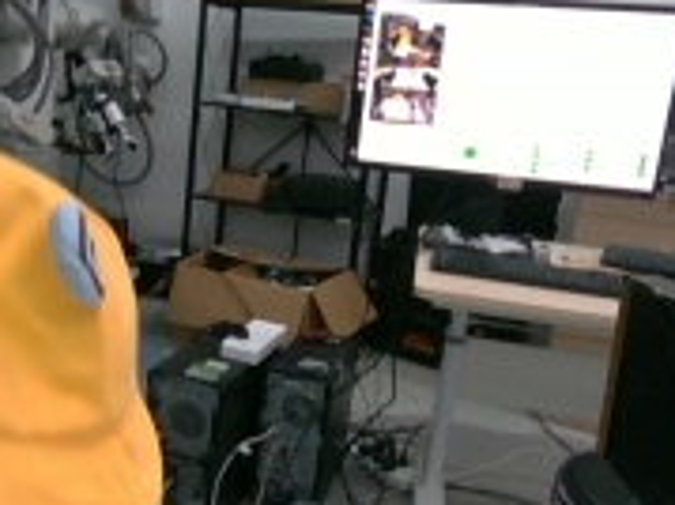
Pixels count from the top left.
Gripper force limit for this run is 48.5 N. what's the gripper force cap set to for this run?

It's set to 48.5 N.

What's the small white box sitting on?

It's on top of the dark computer towers on the floor.

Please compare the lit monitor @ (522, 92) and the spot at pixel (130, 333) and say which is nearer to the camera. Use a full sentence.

Depth-wise, of the lit monitor @ (522, 92) and the spot at pixel (130, 333), the nearer is the spot at pixel (130, 333).

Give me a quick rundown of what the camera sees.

A cluttered lab or workshop with a lit screen above a desk, a black shelving unit, an open cardboard box, dark computer towers with loose cables, and a yellow-orange object with a blue-grey patch close up on the left.

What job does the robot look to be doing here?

No clear task is visible; the camera is just facing a cluttered work area with no object being handled.

